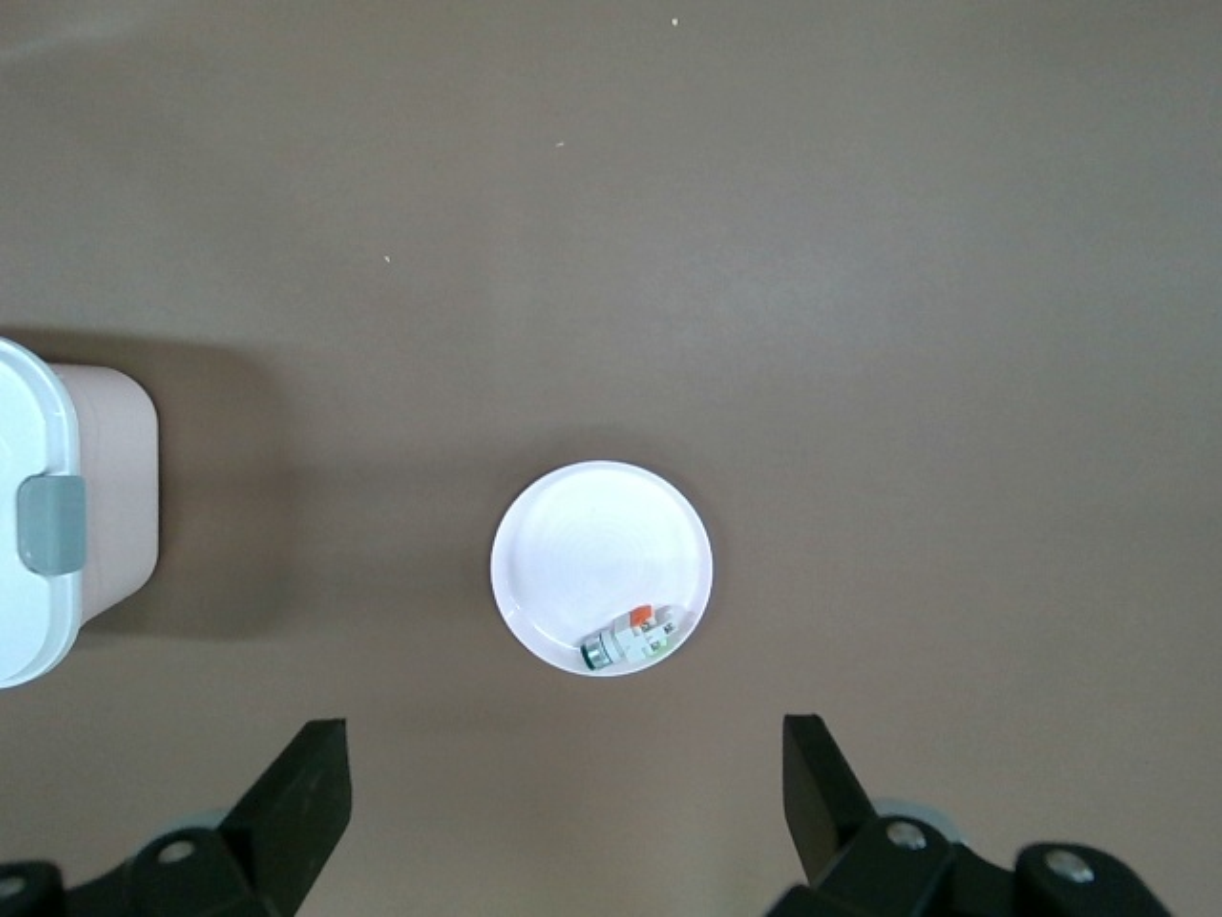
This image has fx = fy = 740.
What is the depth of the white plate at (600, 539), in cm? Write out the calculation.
True size ≈ 18.5 cm
Opposite edges: (491, 568), (711, 568)
Apparent size = 711 − 491 = 220 px
Distance = focal length × true size ÷ apparent size = 740 × 18.5 ÷ 220 = 62.2 cm
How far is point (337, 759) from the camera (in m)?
0.144
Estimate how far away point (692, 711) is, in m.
0.649
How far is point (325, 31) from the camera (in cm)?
58.2
